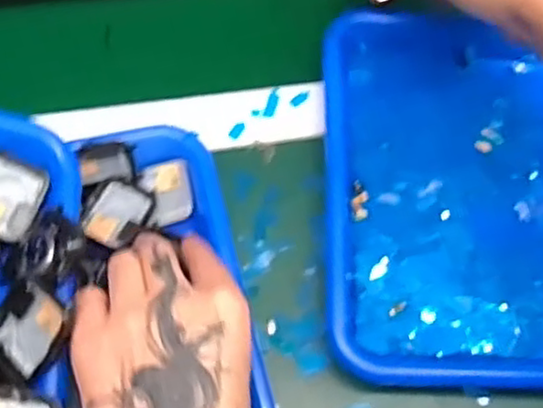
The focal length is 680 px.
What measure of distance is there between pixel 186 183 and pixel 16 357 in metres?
0.142

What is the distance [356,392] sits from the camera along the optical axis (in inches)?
15.21

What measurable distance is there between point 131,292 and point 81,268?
0.071m

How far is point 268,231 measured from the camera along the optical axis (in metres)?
0.423

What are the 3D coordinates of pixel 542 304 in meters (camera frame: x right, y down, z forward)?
(0.164, 0.061, 0.409)

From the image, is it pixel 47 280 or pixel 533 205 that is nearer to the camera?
pixel 47 280

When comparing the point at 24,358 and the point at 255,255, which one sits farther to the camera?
the point at 255,255

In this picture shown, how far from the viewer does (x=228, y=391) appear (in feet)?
0.976

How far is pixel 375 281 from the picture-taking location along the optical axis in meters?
0.404

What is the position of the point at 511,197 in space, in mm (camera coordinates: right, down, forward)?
(157, -4, 440)

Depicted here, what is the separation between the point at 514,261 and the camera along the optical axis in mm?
421

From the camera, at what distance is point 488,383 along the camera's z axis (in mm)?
386

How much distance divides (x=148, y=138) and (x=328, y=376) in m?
0.174

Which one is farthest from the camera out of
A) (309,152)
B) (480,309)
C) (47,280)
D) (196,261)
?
(309,152)

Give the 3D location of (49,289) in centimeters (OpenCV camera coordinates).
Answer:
(-10.6, 4.0, 32.4)

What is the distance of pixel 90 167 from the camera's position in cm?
41.2

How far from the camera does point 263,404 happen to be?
357 mm

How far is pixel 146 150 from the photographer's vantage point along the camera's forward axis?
0.409 meters

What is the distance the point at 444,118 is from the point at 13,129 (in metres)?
0.270

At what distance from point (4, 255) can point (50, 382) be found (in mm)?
74

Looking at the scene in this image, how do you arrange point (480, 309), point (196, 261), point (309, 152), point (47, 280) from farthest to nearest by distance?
point (309, 152) → point (480, 309) → point (196, 261) → point (47, 280)

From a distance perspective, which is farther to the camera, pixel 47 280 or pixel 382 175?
pixel 382 175

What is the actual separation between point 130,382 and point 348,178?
7.63 inches
